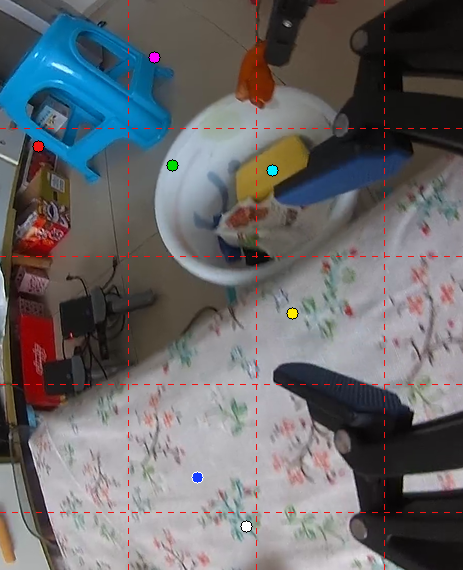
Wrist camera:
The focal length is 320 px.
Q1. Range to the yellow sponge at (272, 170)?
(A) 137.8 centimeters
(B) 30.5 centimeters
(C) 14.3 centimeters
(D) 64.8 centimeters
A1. (B) 30.5 centimeters

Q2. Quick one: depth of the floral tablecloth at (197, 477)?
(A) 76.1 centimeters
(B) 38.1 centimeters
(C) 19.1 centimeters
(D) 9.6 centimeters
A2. (C) 19.1 centimeters

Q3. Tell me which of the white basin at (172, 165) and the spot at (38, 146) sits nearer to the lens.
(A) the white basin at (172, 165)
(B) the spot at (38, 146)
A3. (A) the white basin at (172, 165)

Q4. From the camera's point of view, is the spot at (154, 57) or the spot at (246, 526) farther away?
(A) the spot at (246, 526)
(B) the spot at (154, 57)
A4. (B) the spot at (154, 57)

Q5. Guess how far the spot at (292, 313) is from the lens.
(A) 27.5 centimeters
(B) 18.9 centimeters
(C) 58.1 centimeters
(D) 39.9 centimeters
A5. (B) 18.9 centimeters

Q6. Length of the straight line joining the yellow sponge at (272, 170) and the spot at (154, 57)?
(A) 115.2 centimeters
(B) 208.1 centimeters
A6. (A) 115.2 centimeters

